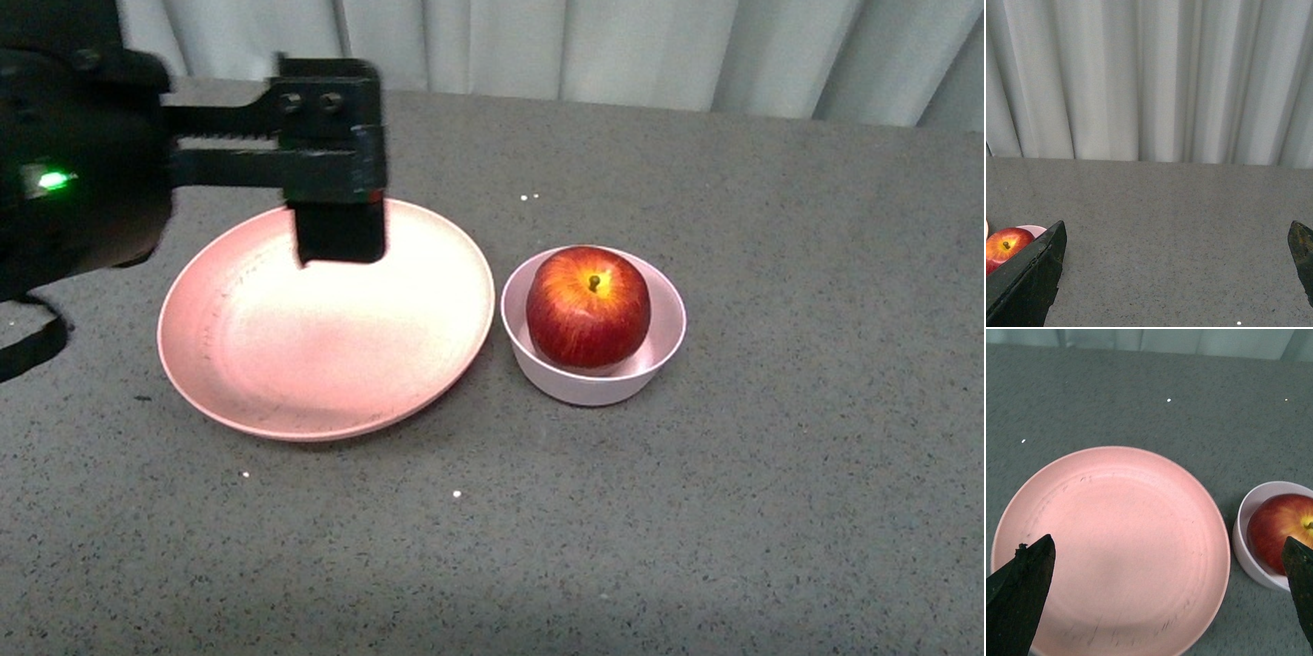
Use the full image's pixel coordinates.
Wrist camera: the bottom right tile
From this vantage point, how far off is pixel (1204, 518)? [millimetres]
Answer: 296
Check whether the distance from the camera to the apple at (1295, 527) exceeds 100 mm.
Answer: yes
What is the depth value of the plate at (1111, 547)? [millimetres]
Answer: 276
